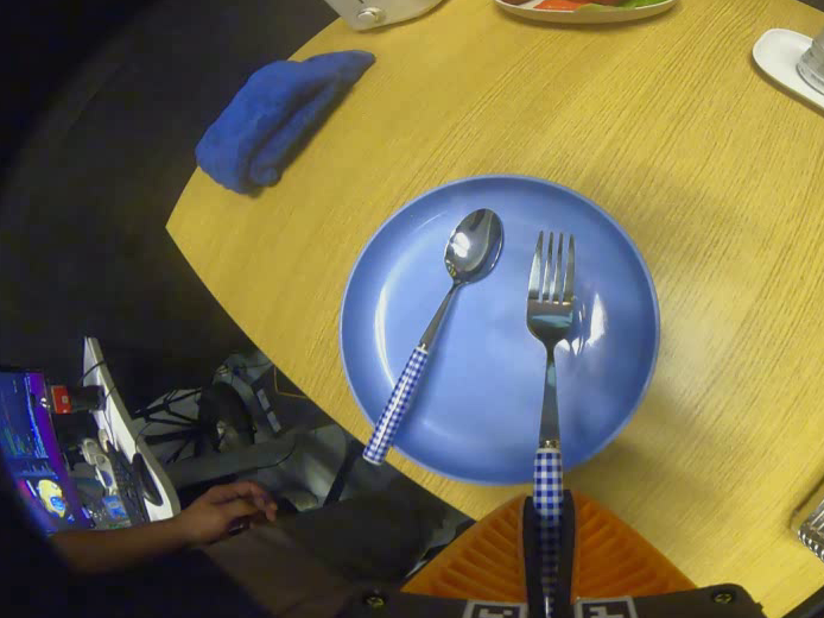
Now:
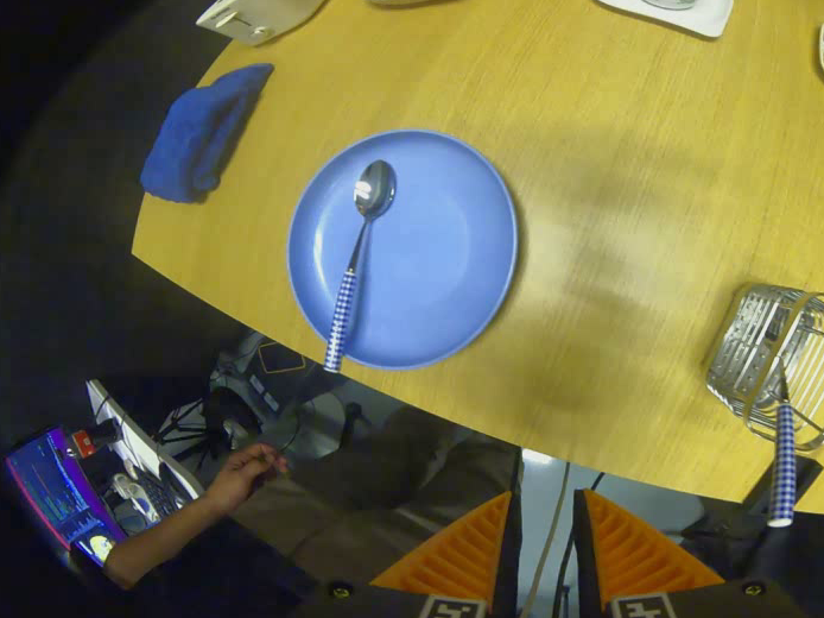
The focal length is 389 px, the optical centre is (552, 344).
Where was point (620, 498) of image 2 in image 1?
hidden
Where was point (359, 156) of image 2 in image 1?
[462, 196]
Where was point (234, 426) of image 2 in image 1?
[227, 427]
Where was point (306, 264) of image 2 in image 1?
[365, 314]
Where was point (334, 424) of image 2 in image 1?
[333, 455]
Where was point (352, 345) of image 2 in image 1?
[402, 434]
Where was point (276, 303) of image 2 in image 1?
[313, 344]
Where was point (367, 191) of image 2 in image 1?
[465, 248]
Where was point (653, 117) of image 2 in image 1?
[814, 231]
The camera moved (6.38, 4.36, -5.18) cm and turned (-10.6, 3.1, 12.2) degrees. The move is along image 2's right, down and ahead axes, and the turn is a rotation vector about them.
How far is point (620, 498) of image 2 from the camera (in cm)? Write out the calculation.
Same point in image 1: hidden, so can't triangulate
Depth by eye ≈ 124.4 cm
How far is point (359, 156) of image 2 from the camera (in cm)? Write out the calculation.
Same point in image 1: (462, 196)
Lens distortion: too large to triangulate
Depth by eye ≈ 25.8 cm
